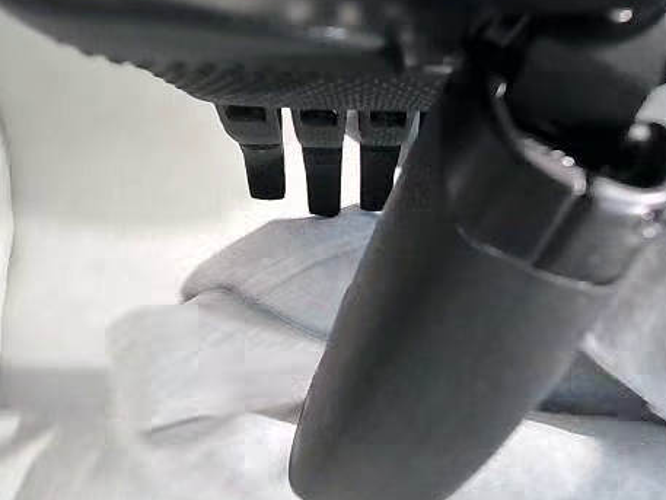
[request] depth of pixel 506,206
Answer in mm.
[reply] 55
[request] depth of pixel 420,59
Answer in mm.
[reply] 60
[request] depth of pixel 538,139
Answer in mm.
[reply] 56
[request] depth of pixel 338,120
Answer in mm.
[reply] 115
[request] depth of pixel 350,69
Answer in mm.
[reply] 64
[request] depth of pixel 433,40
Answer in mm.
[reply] 56
